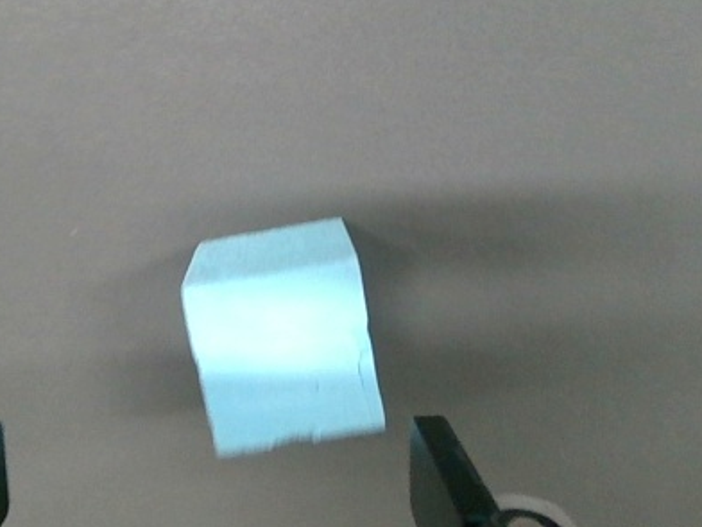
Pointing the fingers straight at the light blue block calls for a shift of 0.017 meters to the right and 0.028 meters up.
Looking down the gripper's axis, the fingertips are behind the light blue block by 0.056 meters.
